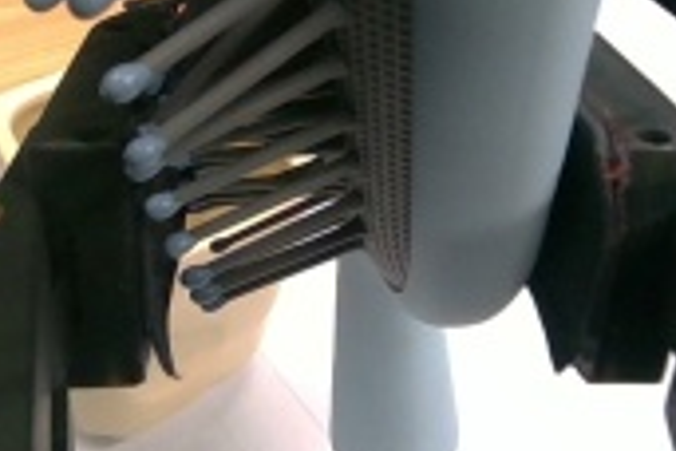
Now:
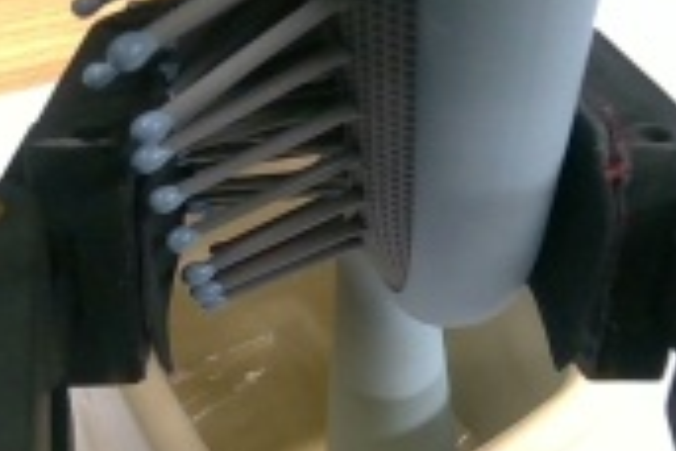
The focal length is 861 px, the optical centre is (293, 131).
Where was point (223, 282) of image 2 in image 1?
on the gripper
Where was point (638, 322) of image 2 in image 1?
on the gripper
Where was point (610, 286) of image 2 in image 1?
on the gripper
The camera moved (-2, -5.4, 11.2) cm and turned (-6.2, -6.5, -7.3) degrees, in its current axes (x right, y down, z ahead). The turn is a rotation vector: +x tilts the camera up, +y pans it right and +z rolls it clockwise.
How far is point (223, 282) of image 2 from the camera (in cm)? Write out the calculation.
Same point in image 1: it moves with the camera, so can't triangulate
Depth: about 9.5 cm
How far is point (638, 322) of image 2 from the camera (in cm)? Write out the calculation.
Same point in image 1: it moves with the camera, so can't triangulate
Depth: about 8.9 cm
